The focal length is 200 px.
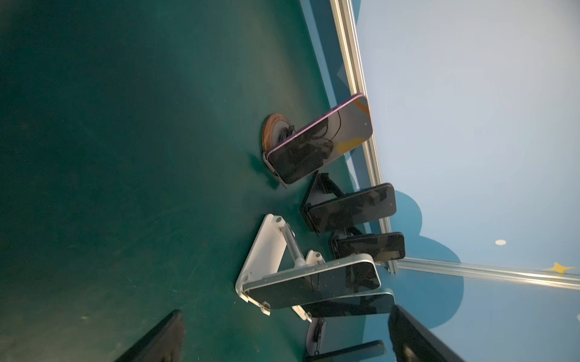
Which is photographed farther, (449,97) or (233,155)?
(449,97)

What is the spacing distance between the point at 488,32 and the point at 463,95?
0.10m

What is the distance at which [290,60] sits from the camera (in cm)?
35.5

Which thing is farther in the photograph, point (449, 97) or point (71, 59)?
point (449, 97)

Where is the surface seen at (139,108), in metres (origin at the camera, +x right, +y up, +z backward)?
(-0.120, 0.064, -0.165)

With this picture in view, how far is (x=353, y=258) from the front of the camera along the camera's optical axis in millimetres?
198

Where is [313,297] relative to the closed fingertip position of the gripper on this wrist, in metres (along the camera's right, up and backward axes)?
(0.031, -0.062, -0.138)

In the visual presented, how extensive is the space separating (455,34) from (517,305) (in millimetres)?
811

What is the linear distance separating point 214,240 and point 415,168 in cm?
55.1

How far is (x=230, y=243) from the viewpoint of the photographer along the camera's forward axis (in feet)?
0.79

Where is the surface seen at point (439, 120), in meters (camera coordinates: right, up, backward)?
(0.343, 0.151, -0.452)

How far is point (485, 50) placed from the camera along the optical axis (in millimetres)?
354

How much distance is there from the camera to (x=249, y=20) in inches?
10.75

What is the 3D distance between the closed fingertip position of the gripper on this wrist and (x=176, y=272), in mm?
139

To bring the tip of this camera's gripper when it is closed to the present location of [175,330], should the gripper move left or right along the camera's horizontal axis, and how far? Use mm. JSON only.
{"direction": "left", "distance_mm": 45}

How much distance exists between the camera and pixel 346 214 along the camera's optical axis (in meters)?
0.36

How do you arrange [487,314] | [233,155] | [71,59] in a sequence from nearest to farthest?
[71,59], [233,155], [487,314]

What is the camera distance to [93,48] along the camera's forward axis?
0.14 metres

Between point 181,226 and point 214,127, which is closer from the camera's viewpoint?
point 181,226

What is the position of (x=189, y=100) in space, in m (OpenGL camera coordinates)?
(-0.096, 0.086, -0.201)

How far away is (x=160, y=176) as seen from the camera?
0.18 meters

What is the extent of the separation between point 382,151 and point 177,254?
0.54 m

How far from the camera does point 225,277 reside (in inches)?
9.17

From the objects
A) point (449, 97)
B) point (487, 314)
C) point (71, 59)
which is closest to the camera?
point (71, 59)

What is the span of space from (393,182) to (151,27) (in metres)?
0.62

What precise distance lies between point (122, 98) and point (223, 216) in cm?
13.2

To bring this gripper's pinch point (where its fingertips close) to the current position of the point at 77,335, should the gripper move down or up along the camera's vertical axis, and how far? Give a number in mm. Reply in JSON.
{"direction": "down", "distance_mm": 38}
